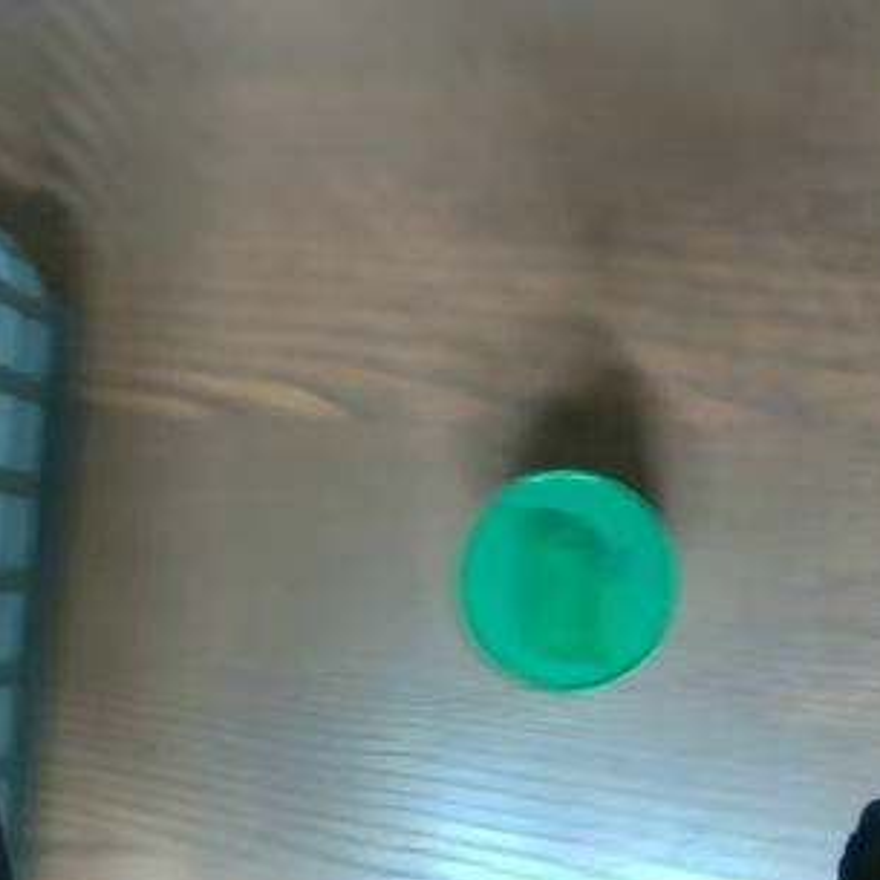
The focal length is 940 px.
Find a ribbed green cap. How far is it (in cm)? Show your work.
Position in the image: (566, 558)
Opposite edges: (566, 471), (566, 691)
Size in pixels = 691 − 471 = 220 px
True size ≈ 6.4 cm
Depth = focal length × true size / size in pixels = 940 × 6.4 / 220 = 27.3 cm
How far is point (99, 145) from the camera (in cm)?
40.2
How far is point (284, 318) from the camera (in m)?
0.382
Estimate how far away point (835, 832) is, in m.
0.334
